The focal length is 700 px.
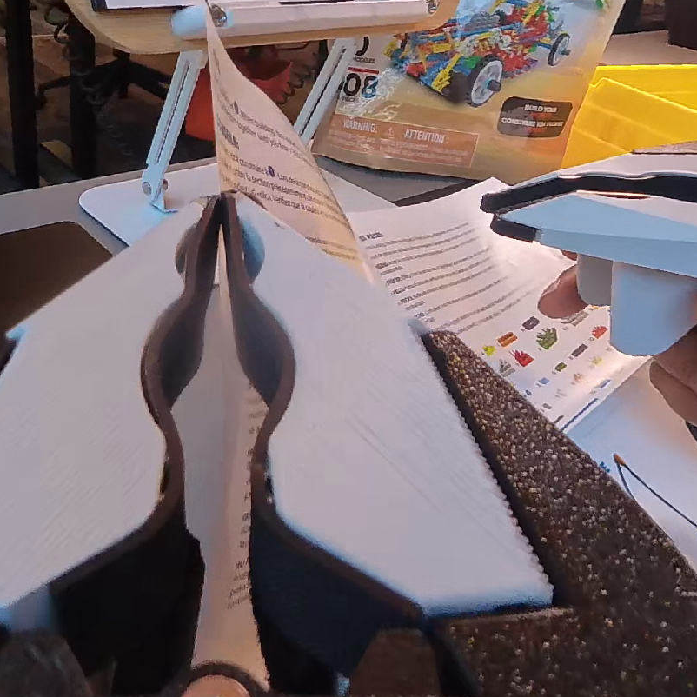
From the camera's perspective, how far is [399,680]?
0.063 metres

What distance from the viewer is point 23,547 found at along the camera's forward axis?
0.067m

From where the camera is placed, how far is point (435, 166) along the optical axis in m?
0.645

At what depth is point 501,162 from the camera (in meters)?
0.653

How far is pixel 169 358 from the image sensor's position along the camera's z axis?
3.78 inches

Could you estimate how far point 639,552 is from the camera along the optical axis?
0.077m

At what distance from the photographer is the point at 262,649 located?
250 mm

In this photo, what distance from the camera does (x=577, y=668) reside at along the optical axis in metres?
0.067
